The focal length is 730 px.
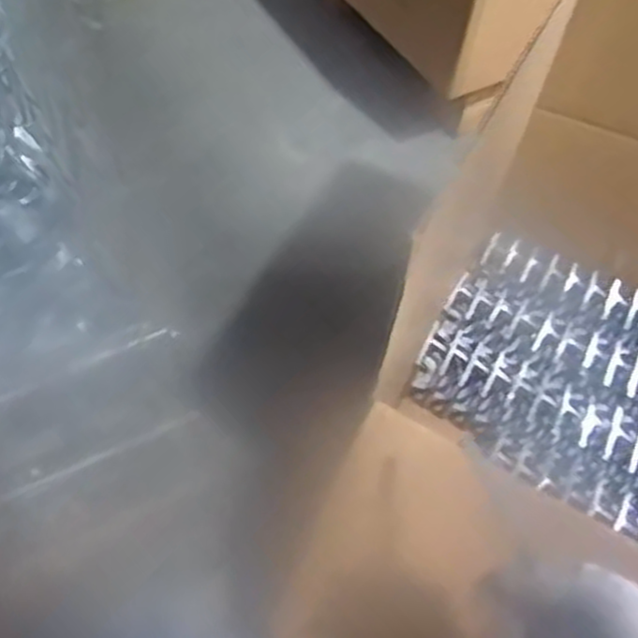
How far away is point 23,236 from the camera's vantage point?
0.571 m

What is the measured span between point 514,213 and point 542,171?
0.076 meters

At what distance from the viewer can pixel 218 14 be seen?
1360 millimetres

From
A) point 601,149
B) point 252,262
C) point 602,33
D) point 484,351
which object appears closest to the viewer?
point 602,33

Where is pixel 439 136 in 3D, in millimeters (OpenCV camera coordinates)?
(194, -304, 1226)

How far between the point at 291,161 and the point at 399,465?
0.683 m

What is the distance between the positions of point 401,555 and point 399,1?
779 millimetres

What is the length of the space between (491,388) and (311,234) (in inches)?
15.78

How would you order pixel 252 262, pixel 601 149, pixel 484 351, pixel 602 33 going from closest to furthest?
pixel 602 33 → pixel 601 149 → pixel 484 351 → pixel 252 262

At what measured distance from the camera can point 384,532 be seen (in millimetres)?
613

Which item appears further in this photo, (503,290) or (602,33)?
(503,290)

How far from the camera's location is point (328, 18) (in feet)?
4.717

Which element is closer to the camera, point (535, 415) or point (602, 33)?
point (602, 33)

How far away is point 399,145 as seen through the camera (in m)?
1.249

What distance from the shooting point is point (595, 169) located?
880mm

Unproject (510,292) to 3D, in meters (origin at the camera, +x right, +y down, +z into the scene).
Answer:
(0.231, -0.042, 0.994)

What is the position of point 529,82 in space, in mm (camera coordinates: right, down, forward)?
(228, -263, 830)

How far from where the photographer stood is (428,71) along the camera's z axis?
1100 millimetres

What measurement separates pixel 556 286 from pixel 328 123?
447 millimetres

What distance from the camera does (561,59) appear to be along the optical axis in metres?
0.793

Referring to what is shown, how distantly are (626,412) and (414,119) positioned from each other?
588mm

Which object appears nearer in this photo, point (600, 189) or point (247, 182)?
point (600, 189)

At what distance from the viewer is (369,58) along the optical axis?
4.439 ft
